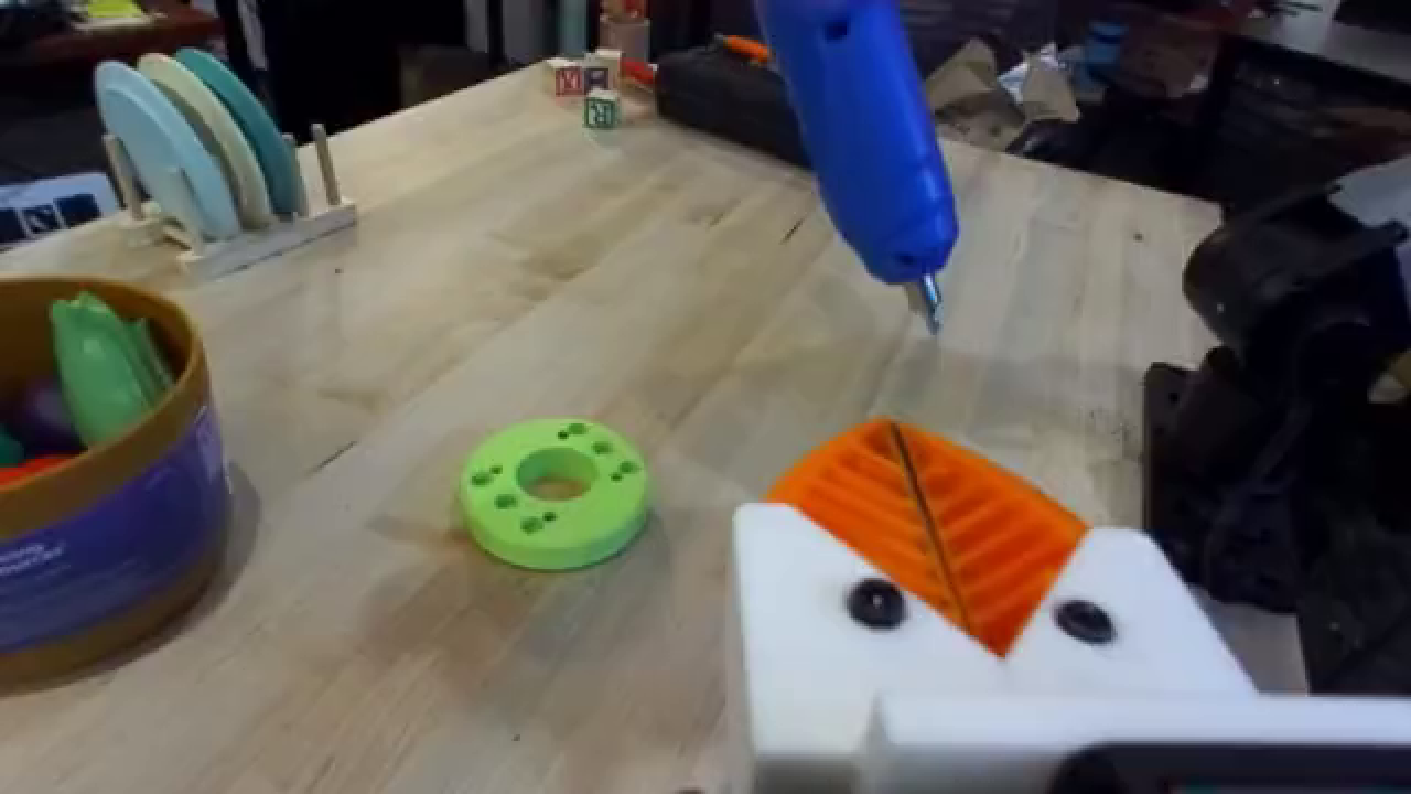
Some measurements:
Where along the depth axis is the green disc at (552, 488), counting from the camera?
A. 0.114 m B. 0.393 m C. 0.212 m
B
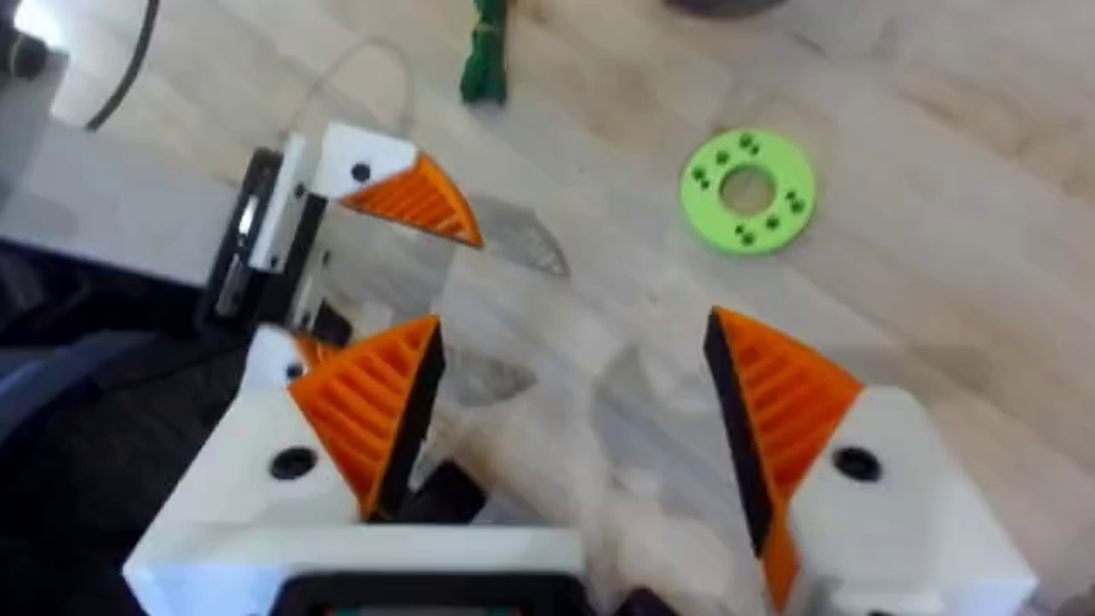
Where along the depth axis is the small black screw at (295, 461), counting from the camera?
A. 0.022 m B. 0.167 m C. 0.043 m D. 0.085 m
B
